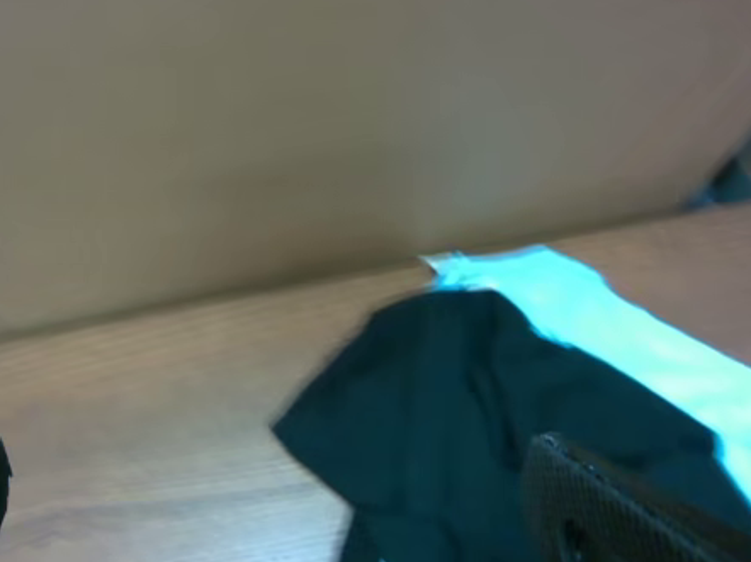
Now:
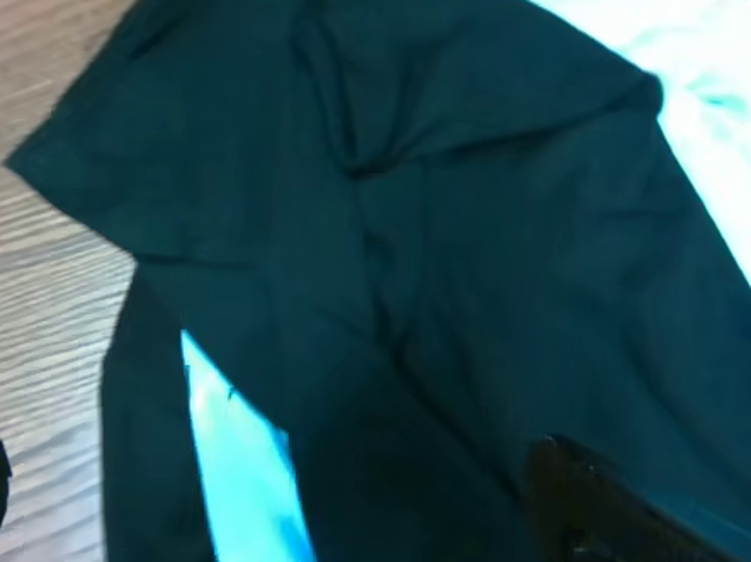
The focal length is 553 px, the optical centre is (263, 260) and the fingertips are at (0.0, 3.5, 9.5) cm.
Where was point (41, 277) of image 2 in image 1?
[281, 512]
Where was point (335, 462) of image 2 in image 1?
out of view
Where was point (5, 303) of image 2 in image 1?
[253, 527]
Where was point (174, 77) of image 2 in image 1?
[388, 387]
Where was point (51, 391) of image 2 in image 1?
out of view
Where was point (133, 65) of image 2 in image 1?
[358, 376]
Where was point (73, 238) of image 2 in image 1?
[306, 486]
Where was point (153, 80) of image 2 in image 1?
[372, 387]
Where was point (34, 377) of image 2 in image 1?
out of view
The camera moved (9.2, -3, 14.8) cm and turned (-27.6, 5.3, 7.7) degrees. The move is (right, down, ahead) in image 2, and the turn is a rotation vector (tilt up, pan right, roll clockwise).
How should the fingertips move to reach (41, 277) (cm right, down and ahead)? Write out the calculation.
In image 1: (281, 512)
Lens distortion: small
Corrected for the turn = (281, 512) rotated by (27.6, -5.3, -7.7) degrees = (243, 230)
Disparity in x = 243 - 41 = 202 px
Pixels from centre = 243 - 263 = -20 px
Depth = (focal length × move right - pixels from centre × move ahead) / disparity = (553 × 9.2 - (-20) × 14.8) / 202 = (5087.6 - (-296)) / 202 = 5383.6 / 202 = 26.7 cm
Right of the camera = (x - centre x) × depth / focal length = (41 - 263) × 26.7 / 553 = -10.7 cm
Down from the camera = (y - centre y) × depth / focal length = (277 - 260) × 26.7 / 553 = 0.8 cm
Offset = (right, down, depth) - fingertips = (-10.7, 0.8, 26.7) - (0.0, 3.5, 9.5) = (-10.7, -2.7, 17.2) cm
Would the fingertips close on that exact spot? no
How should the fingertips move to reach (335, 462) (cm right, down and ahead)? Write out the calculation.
In image 1: out of view, so can't triangulate
Depth ≈ 22.4 cm
Right of the camera = (x - centre x) × depth / focal length = (335 - 263) × 22.4 / 553 = 2.9 cm
Down from the camera = (y - centre y) × depth / focal length = (462 - 260) × 22.4 / 553 = 8.2 cm
Offset = (right, down, depth) - fingertips = (2.9, 8.2, 22.4) - (0.0, 3.5, 9.5) = (2.9, 4.7, 12.9) cm
Would the fingertips close on that exact spot? no
